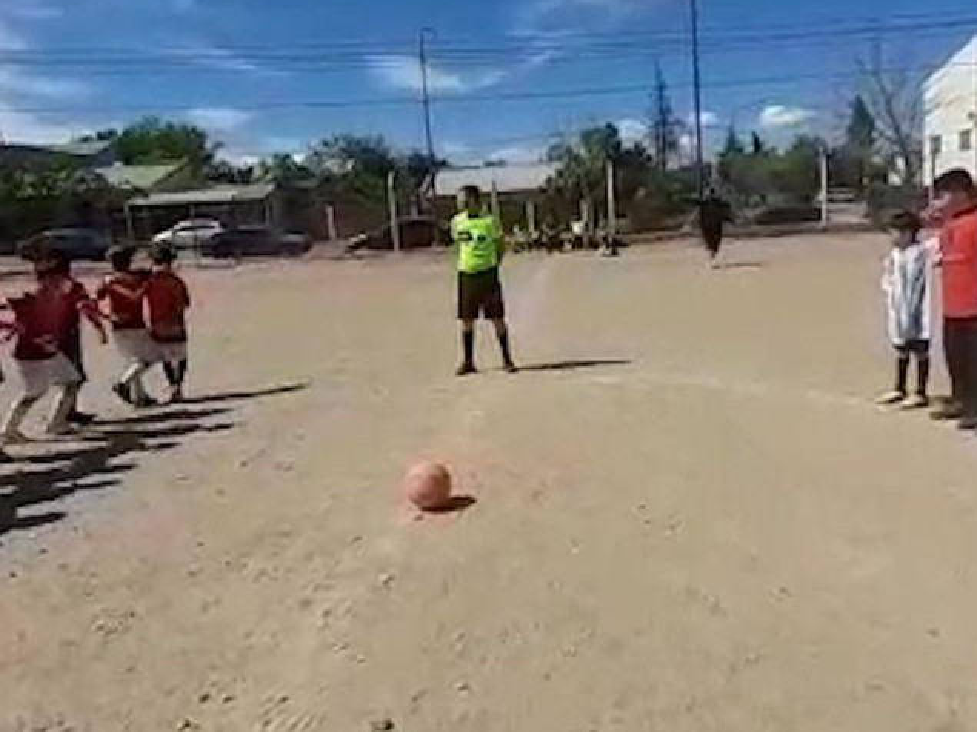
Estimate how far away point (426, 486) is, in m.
5.727
